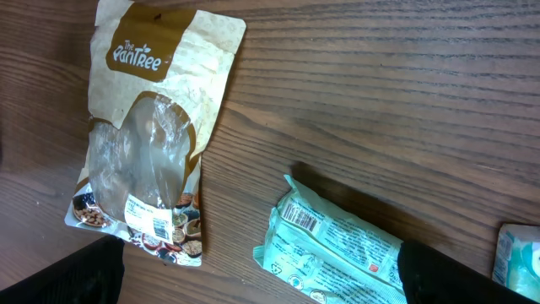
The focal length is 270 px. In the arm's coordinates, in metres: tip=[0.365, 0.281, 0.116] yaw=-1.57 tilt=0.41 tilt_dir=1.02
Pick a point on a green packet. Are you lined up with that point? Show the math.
Green packet: at (325, 252)
Where the gripper would land: (325, 164)
Error right in the picture ≈ 0.007 m
Error up in the picture ≈ -0.058 m
Picture right, in the arm's axes = (cos(yaw), sin(yaw)) = (cos(-1.57), sin(-1.57)) = (0.001, -1.000)
Picture up, in the arm's axes = (-sin(yaw), cos(yaw)) = (1.000, 0.001)
Move = error right × picture right + error up × picture up = 0.007 × (0.001, -1.000) + (-0.058) × (1.000, 0.001) = (-0.058, -0.007) m
Goal = tip + move = (0.365, 0.281) + (-0.058, -0.007) = (0.307, 0.274) m
Distance to move = √((-0.058)² + (-0.007)²) = 0.058 m
Lined up (within 0.02 m)? 0.058 ≥ 0.02, so no
